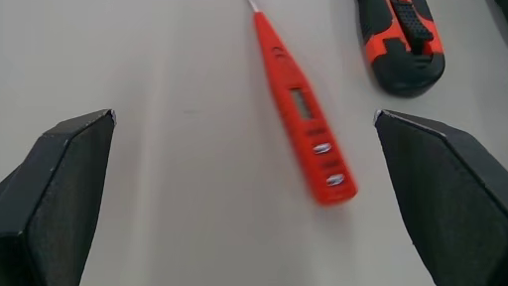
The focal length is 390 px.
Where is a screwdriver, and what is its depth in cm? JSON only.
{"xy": [324, 167], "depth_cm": 15.8}
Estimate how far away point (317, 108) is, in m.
0.172
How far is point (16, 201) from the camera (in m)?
0.062
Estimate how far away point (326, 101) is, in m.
0.183
